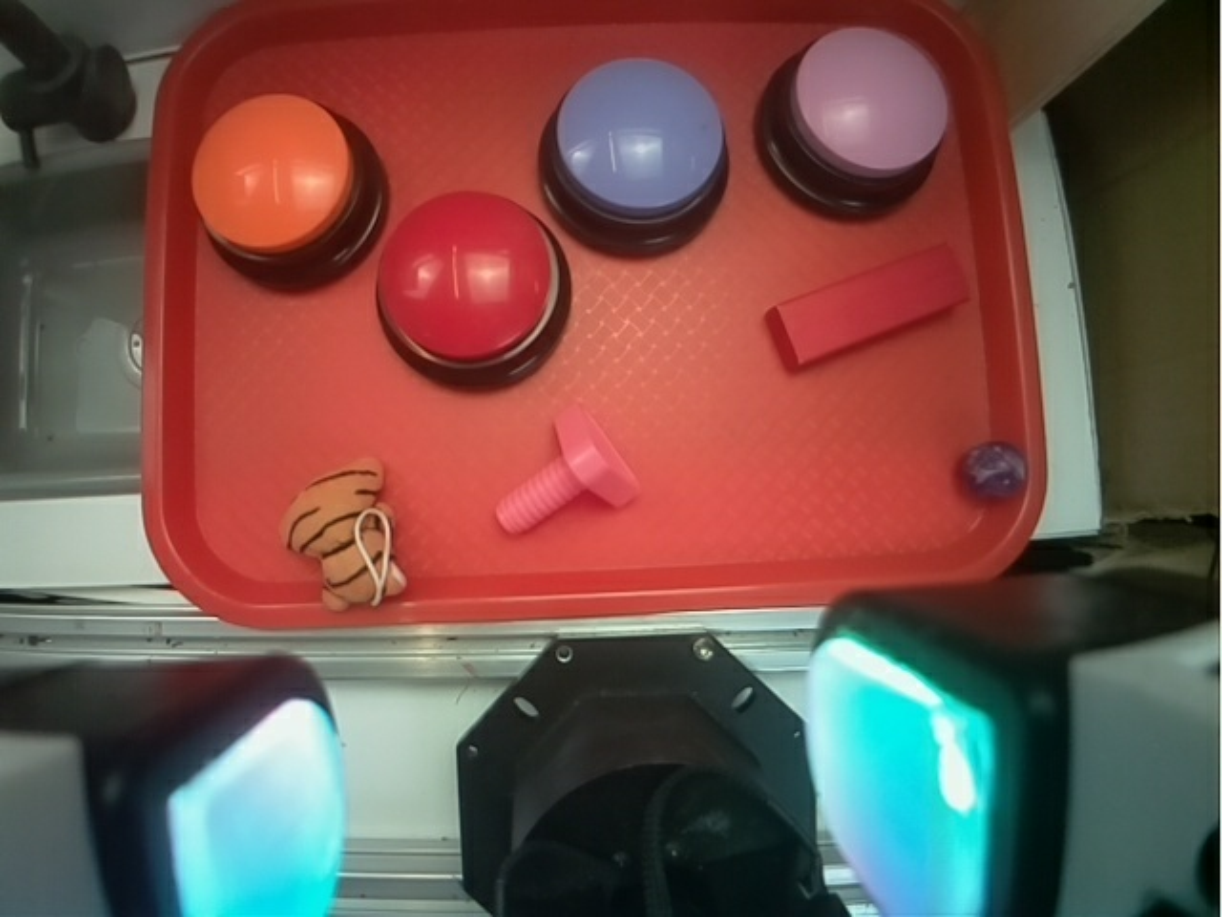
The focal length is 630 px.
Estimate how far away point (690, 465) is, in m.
0.290
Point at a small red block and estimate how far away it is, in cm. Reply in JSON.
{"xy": [867, 308], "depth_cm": 28.0}
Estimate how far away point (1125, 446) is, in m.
0.297
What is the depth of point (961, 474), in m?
0.291
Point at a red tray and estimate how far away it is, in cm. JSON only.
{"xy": [573, 593], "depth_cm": 28.0}
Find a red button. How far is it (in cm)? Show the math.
Position in the image: (470, 279)
Edge pixels: (471, 191), (471, 384)
Span in pixels = 384 − 191 = 193 px
Physical span ≈ 8.1 cm
Depth = focal length × physical span ÷ span in pixels = 630 × 8.1 ÷ 193 = 26.4 cm
